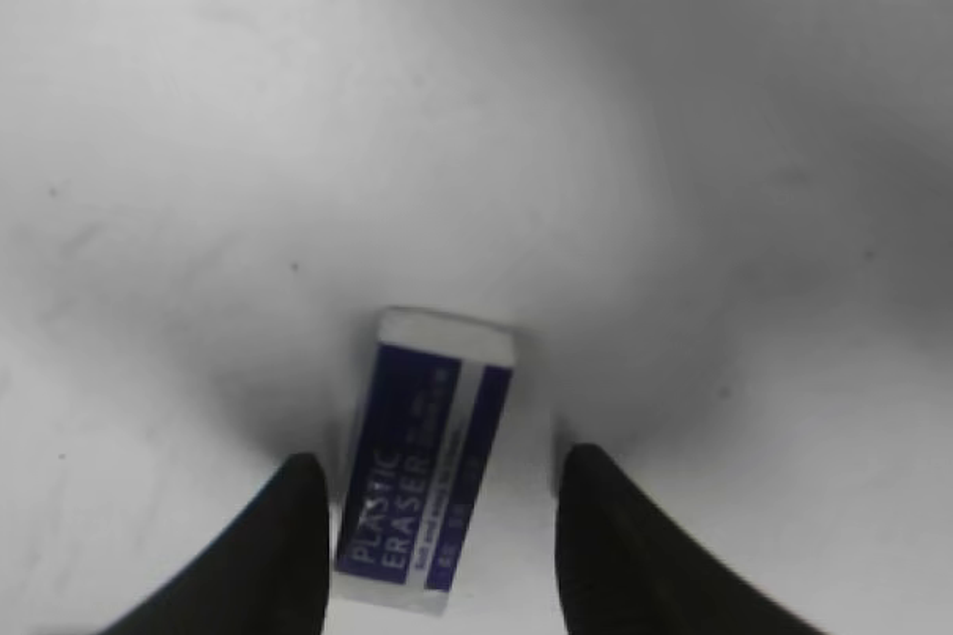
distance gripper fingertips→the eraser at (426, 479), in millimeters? 12 millimeters.
